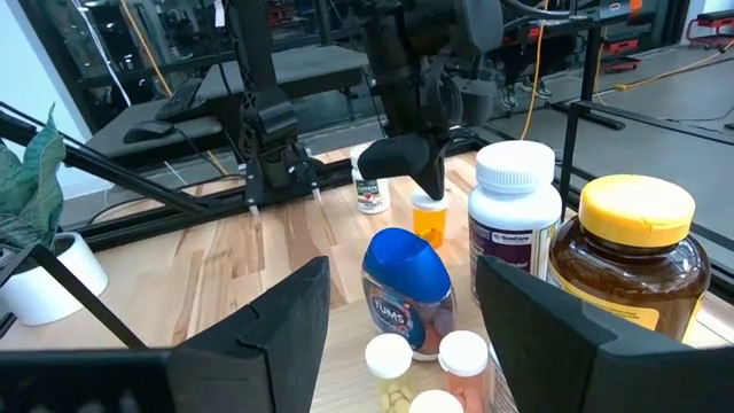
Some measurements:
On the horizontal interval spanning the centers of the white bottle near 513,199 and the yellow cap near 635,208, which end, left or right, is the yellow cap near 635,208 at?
right
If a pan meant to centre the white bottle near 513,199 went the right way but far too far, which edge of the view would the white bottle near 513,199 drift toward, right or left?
left
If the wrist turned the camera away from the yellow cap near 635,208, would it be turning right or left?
left
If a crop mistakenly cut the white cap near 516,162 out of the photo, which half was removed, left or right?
right
